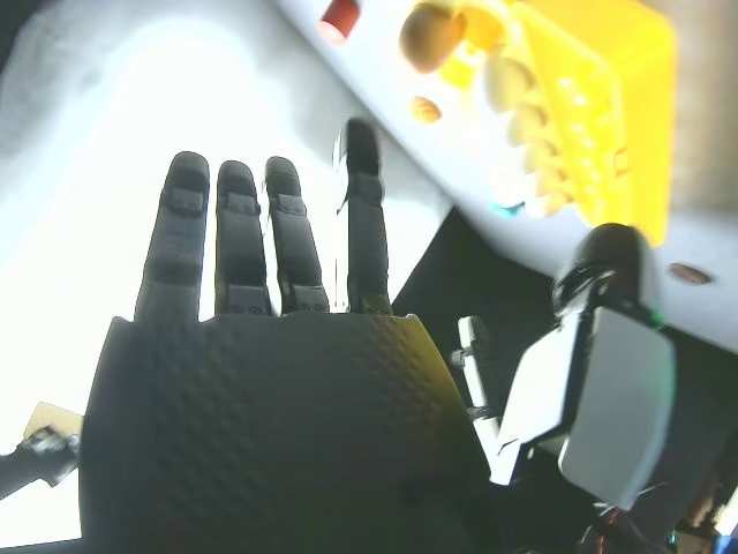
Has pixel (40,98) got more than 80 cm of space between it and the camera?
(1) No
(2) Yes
1
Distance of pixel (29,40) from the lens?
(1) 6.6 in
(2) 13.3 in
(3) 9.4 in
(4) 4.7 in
2
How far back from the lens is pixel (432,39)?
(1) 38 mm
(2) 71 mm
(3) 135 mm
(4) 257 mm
4
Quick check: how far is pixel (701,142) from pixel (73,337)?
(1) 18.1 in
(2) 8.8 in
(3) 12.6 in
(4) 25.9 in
4
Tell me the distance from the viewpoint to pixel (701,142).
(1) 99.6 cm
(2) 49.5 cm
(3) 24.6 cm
3
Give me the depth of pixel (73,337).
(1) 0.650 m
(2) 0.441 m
2
